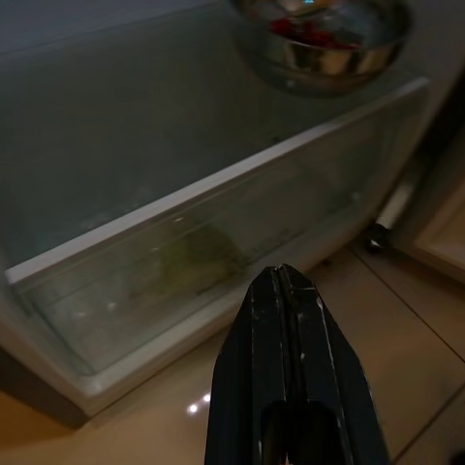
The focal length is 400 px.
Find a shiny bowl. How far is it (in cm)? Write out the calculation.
Location: (299, 68)
Opposite edges: (238, 48), (401, 48)
Size in pixels = 401 - 238 = 163 px
True size ~ 14.1 cm
Depth = focal length * true size / size in pixels = 400 * 14.1 / 163 = 34.6 cm
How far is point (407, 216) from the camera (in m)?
0.617
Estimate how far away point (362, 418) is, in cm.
6.6
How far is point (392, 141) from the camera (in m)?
0.512
